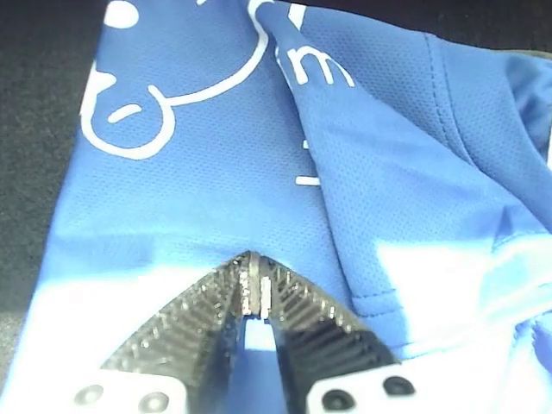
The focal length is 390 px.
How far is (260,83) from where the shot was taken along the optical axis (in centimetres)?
14.9

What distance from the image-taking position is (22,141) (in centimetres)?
15.2

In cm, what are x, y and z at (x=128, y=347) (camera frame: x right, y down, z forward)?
(-3.5, 3.1, 8.8)

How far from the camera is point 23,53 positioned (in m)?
0.155

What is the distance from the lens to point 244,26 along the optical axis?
151 mm

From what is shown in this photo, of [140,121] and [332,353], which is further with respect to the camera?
[140,121]

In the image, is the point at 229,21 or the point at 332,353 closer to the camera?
the point at 332,353

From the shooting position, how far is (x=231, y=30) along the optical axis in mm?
151

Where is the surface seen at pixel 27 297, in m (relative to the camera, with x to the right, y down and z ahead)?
(-0.100, 0.035, 0.150)

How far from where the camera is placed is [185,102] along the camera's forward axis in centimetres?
14.6

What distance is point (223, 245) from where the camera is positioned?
135 mm

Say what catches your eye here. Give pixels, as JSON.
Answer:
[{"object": "folded shirt", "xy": [172, 172]}]

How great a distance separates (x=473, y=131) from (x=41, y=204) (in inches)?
6.60

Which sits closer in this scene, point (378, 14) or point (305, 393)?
point (305, 393)

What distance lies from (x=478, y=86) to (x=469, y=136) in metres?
0.020

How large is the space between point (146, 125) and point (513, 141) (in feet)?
0.445

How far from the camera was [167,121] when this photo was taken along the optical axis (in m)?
0.144
